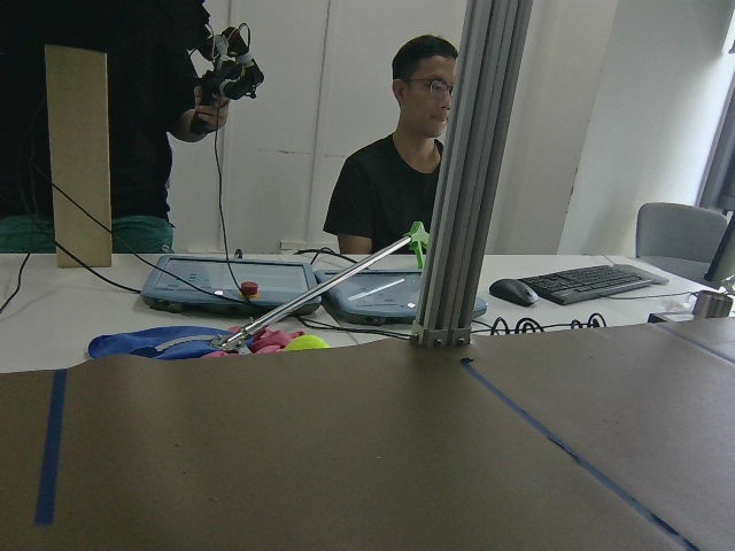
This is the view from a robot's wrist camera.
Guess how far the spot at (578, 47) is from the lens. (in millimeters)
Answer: It's roughly 2321 millimeters from the lens.
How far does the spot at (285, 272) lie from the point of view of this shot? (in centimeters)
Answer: Depth: 106.8 centimeters.
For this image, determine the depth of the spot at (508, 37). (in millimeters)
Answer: Looks like 531 millimeters.
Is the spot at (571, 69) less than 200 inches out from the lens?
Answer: yes
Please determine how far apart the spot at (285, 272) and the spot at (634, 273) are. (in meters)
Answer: Straight line: 1.007 meters.
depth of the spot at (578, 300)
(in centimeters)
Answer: Its depth is about 122.3 centimeters.
